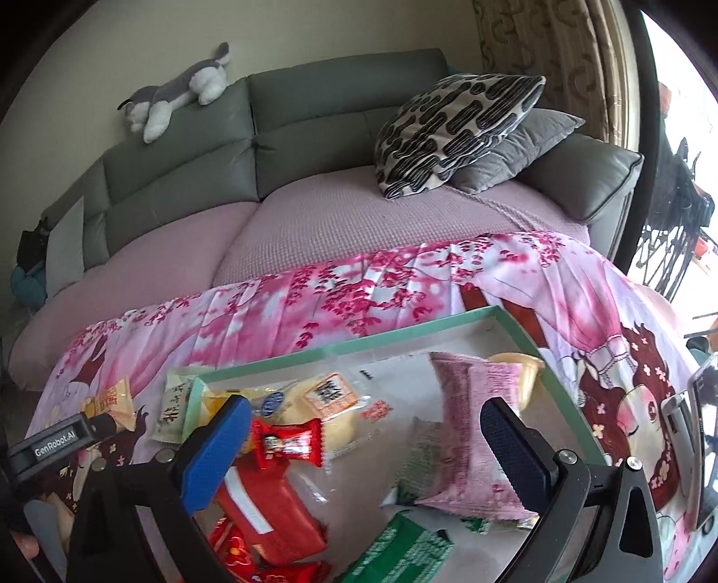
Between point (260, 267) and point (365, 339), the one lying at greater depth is point (260, 267).
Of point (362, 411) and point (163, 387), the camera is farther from point (163, 387).
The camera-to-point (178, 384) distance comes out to twenty-three centimetres.
